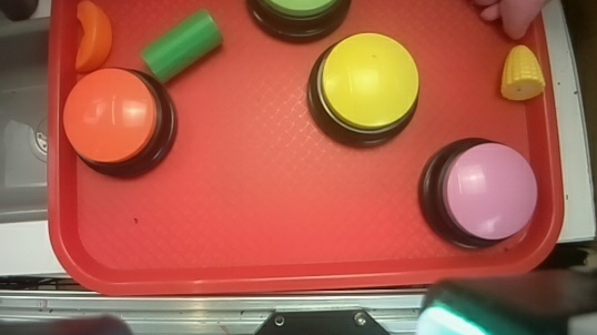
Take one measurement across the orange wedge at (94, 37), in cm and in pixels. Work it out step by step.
Physical span ≈ 2.7 cm
Edge pixels: (81, 37), (112, 38)
Span in pixels = sqrt((112 - 81)^2 + (38 - 37)^2) = 31 px
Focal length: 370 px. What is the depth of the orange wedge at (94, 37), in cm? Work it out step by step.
Depth = focal length * physical span / span in pixels = 370 * 2.7 / 31 = 32.2 cm
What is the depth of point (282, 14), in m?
0.310
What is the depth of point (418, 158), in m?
0.331
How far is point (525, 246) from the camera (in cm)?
31.6
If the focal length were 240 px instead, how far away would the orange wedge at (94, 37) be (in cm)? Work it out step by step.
Depth = focal length * physical span / span in pixels = 240 * 2.7 / 31 = 20.9 cm
